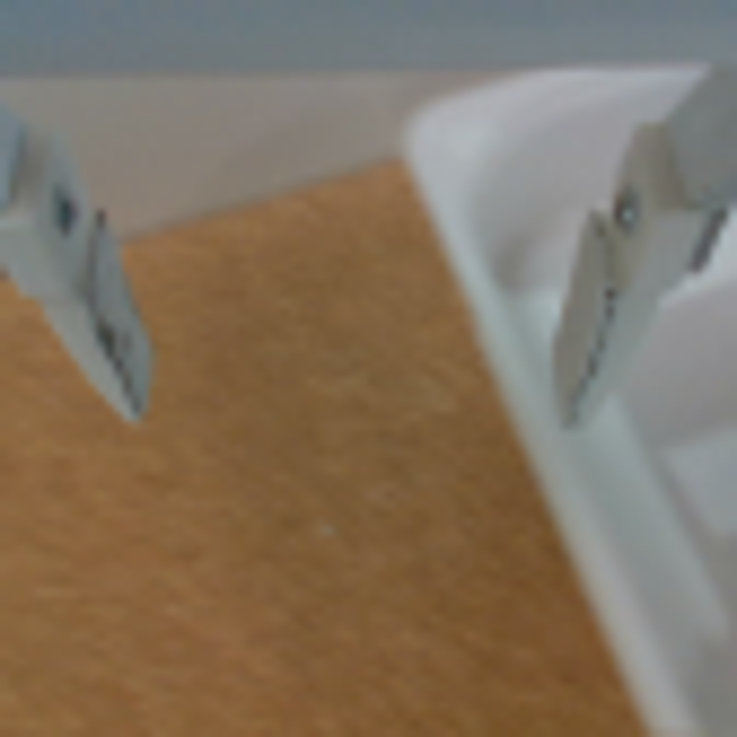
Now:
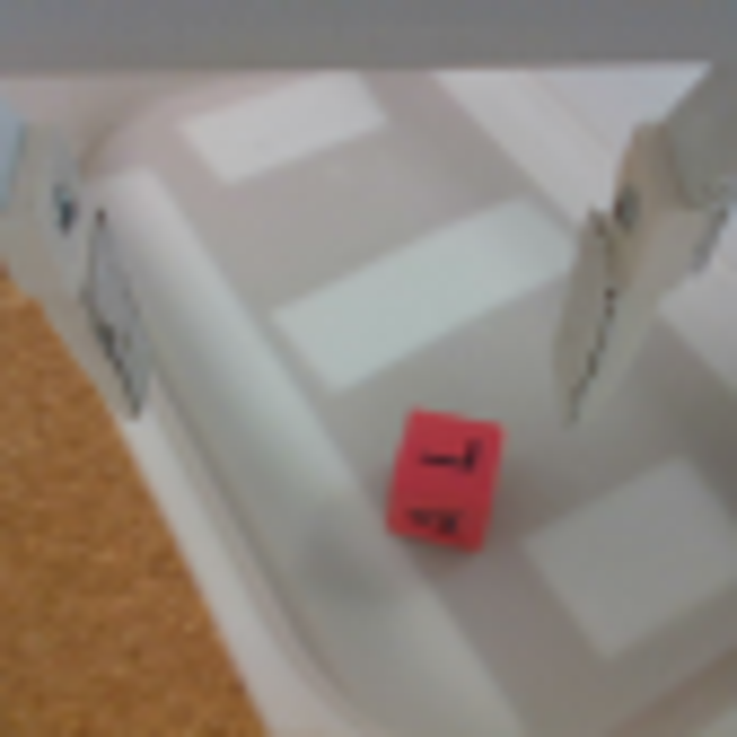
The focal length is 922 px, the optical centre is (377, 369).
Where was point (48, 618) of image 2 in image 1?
[486, 704]
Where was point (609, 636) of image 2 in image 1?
out of view
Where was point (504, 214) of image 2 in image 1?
out of view
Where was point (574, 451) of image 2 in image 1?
out of view
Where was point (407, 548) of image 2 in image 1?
out of view
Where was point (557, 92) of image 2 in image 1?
out of view
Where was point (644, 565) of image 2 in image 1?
out of view
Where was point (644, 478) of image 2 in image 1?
out of view
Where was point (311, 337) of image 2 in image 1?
[704, 484]
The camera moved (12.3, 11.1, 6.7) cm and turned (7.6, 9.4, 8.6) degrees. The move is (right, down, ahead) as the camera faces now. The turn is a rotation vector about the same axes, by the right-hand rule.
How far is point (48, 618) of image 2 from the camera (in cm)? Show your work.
In image 1: (486, 704)
Lens distortion: small
Without the rotation = (486, 704) rotated by (-7.6, -9.4, -8.6) degrees = (397, 836)
Parallax in x = 397 - 48 = 349 px
Pixels from centre = 397 - 377 = 20 px
Depth = (focal length × move right - pixels from centre × move ahead) / parallax = (922 × 12.3 - 20 × 6.7) / 349 = (11340.6 - 134) / 349 = 11206.6 / 349 = 32.1 cm
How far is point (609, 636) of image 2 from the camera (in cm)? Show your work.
In image 1: out of view, so can't triangulate
Depth by eye ≈ 32.6 cm
